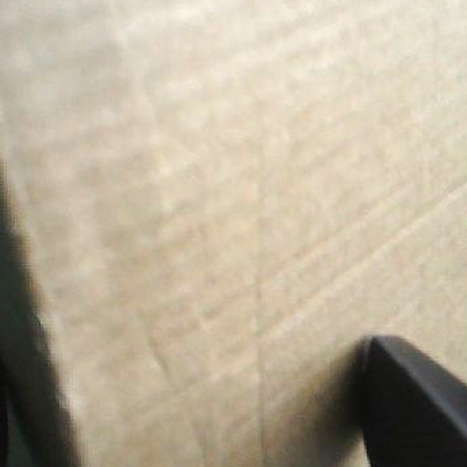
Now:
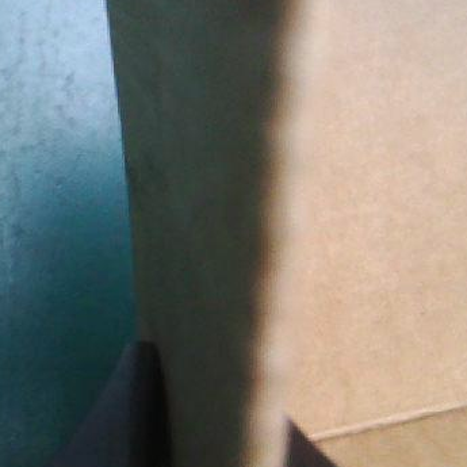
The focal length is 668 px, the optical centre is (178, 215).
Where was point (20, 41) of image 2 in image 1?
out of view
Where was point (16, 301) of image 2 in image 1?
out of view
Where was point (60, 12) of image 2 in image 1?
out of view
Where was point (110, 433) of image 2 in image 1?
on the gripper
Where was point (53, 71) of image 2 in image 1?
out of view
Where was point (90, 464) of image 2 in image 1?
on the gripper
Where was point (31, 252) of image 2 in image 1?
out of view
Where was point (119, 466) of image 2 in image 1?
on the gripper
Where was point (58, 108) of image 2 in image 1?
out of view
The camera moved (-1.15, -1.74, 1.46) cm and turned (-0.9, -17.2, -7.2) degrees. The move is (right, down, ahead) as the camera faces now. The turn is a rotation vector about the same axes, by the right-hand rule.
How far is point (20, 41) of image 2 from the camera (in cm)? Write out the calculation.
Same point in image 1: out of view, so can't triangulate
Depth by eye ≈ 29.5 cm
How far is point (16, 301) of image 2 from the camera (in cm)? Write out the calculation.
Same point in image 1: out of view, so can't triangulate
Depth by eye ≈ 28.3 cm
